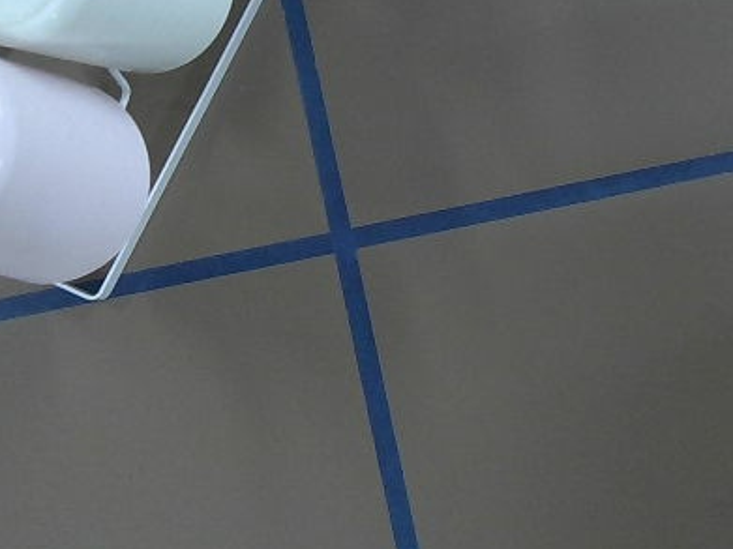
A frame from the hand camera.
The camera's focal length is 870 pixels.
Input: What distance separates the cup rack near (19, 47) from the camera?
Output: It's 25.8 cm away.
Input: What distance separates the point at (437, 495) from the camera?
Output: It's 39.4 cm away.
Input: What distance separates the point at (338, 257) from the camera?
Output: It's 39.9 cm away.
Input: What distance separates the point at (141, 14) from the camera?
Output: It's 27.1 cm away.
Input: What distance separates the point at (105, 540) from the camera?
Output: It's 38.9 cm away.
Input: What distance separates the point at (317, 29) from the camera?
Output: It's 40.4 cm away.
